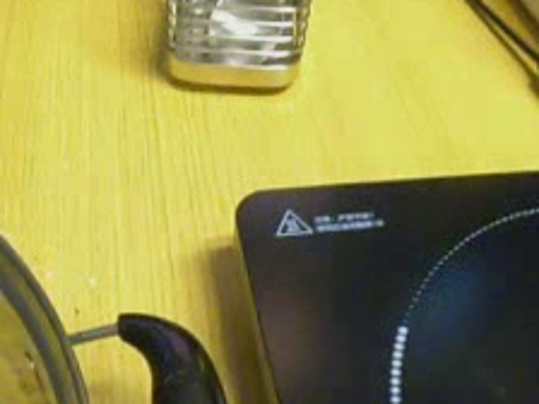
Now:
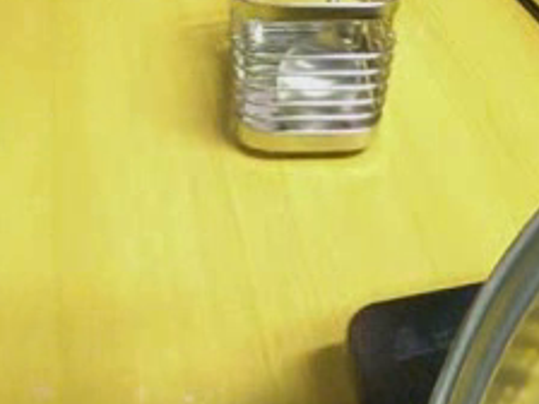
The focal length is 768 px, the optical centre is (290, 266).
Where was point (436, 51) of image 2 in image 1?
[361, 12]
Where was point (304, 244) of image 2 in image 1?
[217, 165]
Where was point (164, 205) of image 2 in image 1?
[93, 126]
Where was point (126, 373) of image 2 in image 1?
[37, 262]
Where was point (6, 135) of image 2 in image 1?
out of view
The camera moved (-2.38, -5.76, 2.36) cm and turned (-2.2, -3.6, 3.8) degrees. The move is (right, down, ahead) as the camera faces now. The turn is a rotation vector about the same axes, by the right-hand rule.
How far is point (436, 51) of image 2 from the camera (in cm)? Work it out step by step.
Same point in image 1: (361, 12)
Lens distortion: too large to triangulate
Depth ≈ 43.9 cm
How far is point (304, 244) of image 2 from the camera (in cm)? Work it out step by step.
Same point in image 1: (217, 165)
Lens distortion: too large to triangulate
Depth ≈ 34.9 cm
